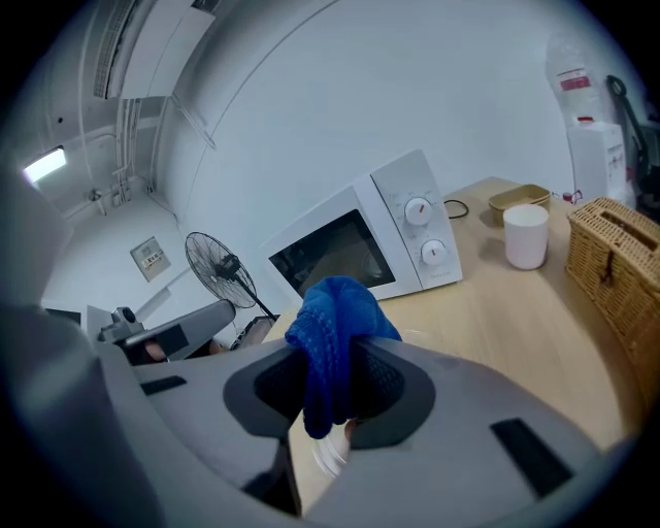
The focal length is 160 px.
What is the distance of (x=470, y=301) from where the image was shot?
21.3cm

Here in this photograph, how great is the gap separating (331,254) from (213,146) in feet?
5.326

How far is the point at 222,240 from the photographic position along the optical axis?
5.485ft

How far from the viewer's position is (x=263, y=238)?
1.381 m

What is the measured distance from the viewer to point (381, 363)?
0.071 metres

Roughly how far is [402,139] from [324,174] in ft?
1.584

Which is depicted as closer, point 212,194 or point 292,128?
point 292,128

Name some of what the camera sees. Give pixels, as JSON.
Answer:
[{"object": "blue cloth", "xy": [335, 325]}]

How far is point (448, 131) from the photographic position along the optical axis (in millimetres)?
527

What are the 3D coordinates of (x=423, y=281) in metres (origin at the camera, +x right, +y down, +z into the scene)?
(0.171, 0.040, 0.271)

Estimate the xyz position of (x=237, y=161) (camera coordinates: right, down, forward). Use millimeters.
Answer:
(-772, -799, 1029)

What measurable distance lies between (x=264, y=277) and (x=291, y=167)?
1263mm

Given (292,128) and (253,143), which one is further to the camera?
(253,143)

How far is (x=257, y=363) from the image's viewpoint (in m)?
0.062

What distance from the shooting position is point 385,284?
0.310m

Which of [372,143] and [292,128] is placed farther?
[292,128]

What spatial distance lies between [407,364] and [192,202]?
245.8 cm

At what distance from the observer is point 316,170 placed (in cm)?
88.5
